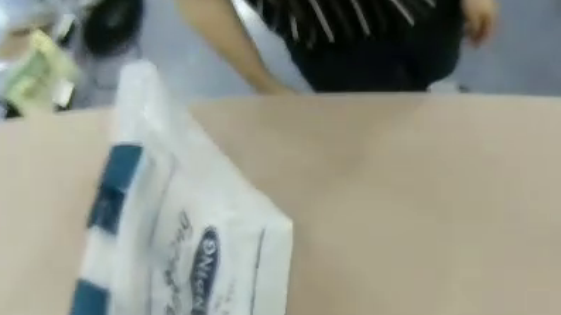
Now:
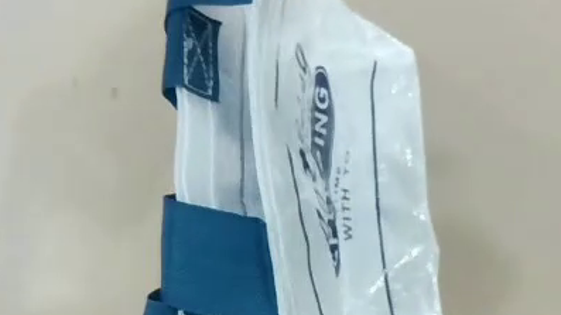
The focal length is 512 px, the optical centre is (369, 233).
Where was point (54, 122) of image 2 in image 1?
[60, 233]
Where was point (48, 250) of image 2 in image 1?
out of view
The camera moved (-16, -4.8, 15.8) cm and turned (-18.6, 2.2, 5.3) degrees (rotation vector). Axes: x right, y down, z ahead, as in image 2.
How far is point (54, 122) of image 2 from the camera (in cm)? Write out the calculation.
Match in image 1: (60, 233)
Lens distortion: too large to triangulate
Estimated depth ≈ 49.7 cm
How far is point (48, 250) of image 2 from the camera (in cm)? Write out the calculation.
Match in image 1: out of view, so can't triangulate
Estimated depth ≈ 49.9 cm
